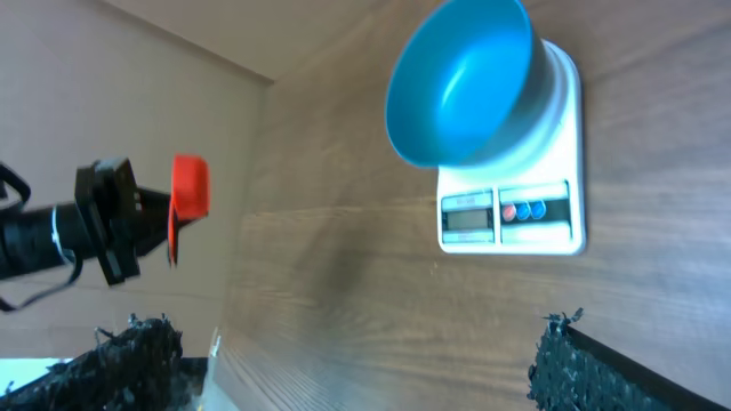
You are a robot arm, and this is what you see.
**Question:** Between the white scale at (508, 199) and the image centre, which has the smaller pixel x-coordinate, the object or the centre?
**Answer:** The centre

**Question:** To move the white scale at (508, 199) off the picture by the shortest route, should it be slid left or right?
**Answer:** Right

